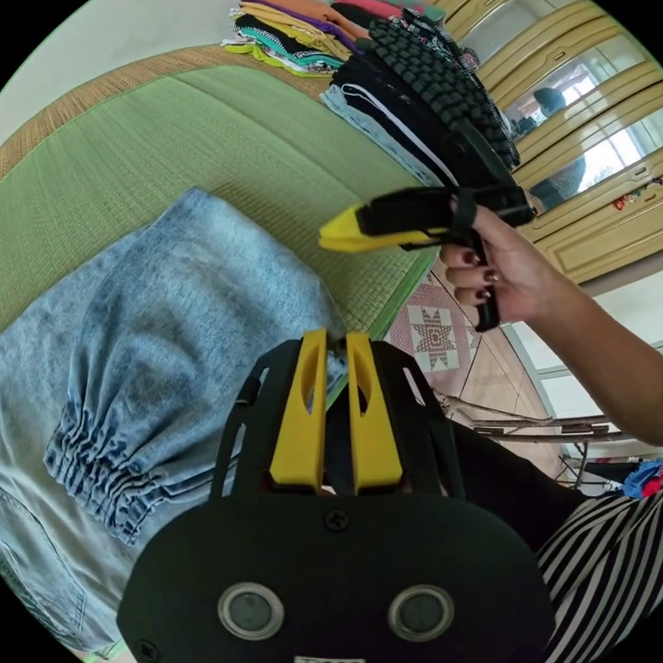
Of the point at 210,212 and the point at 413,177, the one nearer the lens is the point at 210,212.
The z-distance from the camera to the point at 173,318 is 7 in.
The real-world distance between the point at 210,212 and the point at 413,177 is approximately 16 in.
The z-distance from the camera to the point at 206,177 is 10 in.
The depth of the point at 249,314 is 8 in.
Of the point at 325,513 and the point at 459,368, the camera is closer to the point at 325,513.
